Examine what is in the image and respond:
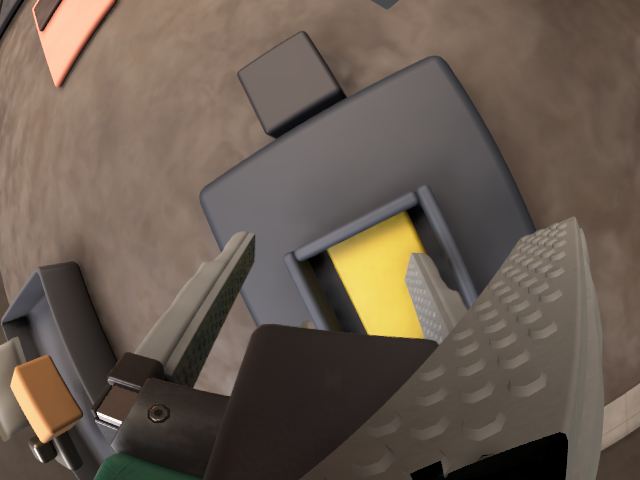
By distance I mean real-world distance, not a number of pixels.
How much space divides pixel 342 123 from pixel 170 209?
173mm

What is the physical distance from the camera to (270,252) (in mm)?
210

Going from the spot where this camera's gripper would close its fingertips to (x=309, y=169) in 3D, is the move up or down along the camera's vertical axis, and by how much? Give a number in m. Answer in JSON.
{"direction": "up", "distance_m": 0.053}

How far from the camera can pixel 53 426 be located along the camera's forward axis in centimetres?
22.0

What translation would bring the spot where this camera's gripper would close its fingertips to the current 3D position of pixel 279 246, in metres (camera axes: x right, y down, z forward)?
(-0.032, -0.005, 0.040)

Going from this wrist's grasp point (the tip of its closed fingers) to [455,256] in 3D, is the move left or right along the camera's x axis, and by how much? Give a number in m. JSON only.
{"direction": "right", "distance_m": 0.064}

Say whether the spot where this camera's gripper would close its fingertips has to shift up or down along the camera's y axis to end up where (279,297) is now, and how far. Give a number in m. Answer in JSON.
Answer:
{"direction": "down", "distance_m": 0.029}

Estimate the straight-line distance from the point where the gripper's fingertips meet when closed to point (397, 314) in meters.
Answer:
0.053

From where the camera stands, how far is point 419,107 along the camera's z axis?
177mm

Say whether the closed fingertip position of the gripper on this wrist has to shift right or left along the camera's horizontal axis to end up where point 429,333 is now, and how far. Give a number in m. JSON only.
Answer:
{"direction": "right", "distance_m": 0.037}

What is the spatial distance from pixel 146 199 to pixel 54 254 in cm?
21.3

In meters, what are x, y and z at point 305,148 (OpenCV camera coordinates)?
(-0.009, -0.057, 0.198)

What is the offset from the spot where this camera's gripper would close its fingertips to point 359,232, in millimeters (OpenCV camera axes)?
(15, -13, 5)

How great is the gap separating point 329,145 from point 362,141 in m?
0.021

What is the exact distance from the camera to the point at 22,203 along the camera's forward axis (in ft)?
1.192

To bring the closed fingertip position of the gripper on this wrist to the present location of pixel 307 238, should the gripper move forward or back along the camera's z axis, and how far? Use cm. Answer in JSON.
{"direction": "forward", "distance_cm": 3.4}

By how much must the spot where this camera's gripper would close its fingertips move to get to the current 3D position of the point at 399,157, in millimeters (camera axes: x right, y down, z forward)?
(41, -58, 15)

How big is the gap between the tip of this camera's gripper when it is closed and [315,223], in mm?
38

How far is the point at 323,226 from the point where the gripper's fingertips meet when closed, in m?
0.036

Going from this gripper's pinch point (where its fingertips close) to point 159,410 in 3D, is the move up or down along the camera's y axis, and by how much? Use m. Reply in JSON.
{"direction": "down", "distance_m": 0.024}
